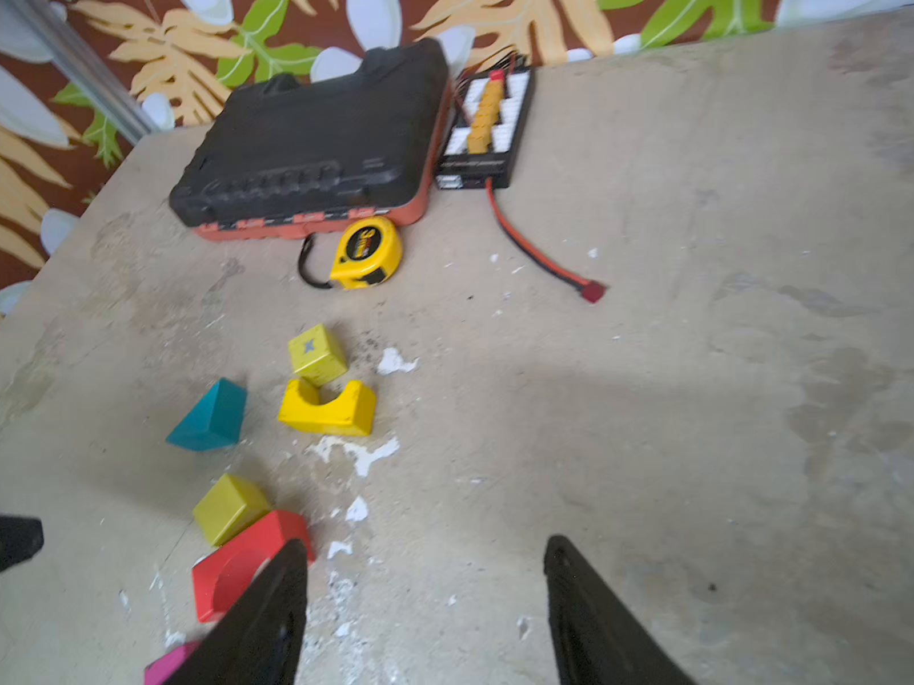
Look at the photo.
Question: Which sideways nudge to the tape measure is the risky one with the red block at (224, 574) nearby, right or left from the camera's view?
Answer: left

Question: If a level laser beam moves upward across the image from its bottom, which of the tape measure or the yellow block at (346, 417) does it cross first?
Answer: the yellow block

Question: Which way in the image would the red block at (224, 574) need to slide to cover the tape measure, right or left?
Answer: right

